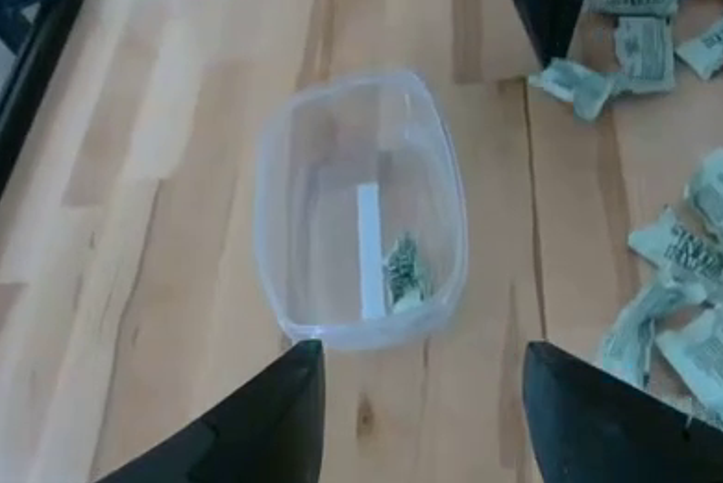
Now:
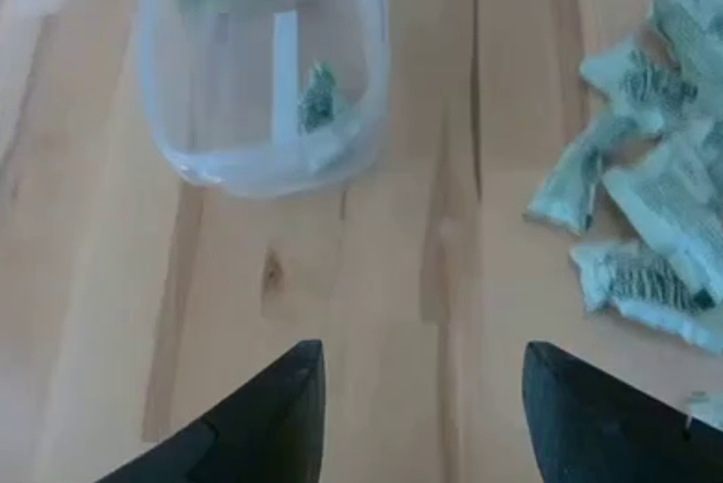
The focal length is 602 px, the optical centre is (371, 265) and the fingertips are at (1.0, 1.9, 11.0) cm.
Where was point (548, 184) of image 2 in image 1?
[607, 344]
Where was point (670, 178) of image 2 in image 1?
[715, 343]
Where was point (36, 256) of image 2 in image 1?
[154, 396]
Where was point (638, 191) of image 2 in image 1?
[688, 354]
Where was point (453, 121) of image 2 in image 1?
[520, 284]
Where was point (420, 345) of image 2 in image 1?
out of view
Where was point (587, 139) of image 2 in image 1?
[640, 305]
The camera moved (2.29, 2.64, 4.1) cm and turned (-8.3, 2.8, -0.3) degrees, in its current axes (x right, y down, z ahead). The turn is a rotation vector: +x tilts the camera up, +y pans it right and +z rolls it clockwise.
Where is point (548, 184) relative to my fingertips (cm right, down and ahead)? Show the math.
Match in image 1: (607, 344)
Lens distortion: small
With the camera's turn undone = (607, 344) rotated by (8.3, -2.8, 0.3) degrees = (572, 257)
Shift in y = 257 - 184 = 73 px
Pixels from centre = 257 - 265 = -8 px
Depth = (focal length * move down - pixels from centre * move ahead) / shift = (602 * 2.64 - (-8) * 4.1) / 73 = (1589.28 - (-32.8)) / 73 = 1622.08 / 73 = 22.2 cm
Right of the camera = (x - centre x) * depth / focal length = (548 - 371) * 22.2 / 602 = 6.5 cm
Down from the camera = (y - centre y) * depth / focal length = (184 - 265) * 22.2 / 602 = -3.0 cm
Offset = (right, down, depth) - fingertips = (6.5, -3.0, 22.2) - (1.0, 1.9, 11.0) = (5.5, -4.9, 11.2) cm
Between the fingers? no
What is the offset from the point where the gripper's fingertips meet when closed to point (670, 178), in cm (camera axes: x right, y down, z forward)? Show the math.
Match in image 1: (715, 343)
Lens distortion: small
With the camera's turn undone = (715, 343) rotated by (8.3, -2.8, 0.3) degrees = (674, 256)
Shift in y = 256 - 178 = 78 px
Pixels from centre = 256 - 265 = -9 px
Depth = (focal length * move down - pixels from centre * move ahead) / shift = (602 * 2.64 - (-9) * 4.1) / 78 = (1589.28 - (-36.9)) / 78 = 1626.18 / 78 = 20.8 cm
Right of the camera = (x - centre x) * depth / focal length = (670 - 371) * 20.8 / 602 = 10.3 cm
Down from the camera = (y - centre y) * depth / focal length = (178 - 265) * 20.8 / 602 = -3.0 cm
Offset = (right, down, depth) - fingertips = (10.3, -3.0, 20.8) - (1.0, 1.9, 11.0) = (9.3, -4.9, 9.8) cm
Between the fingers? no
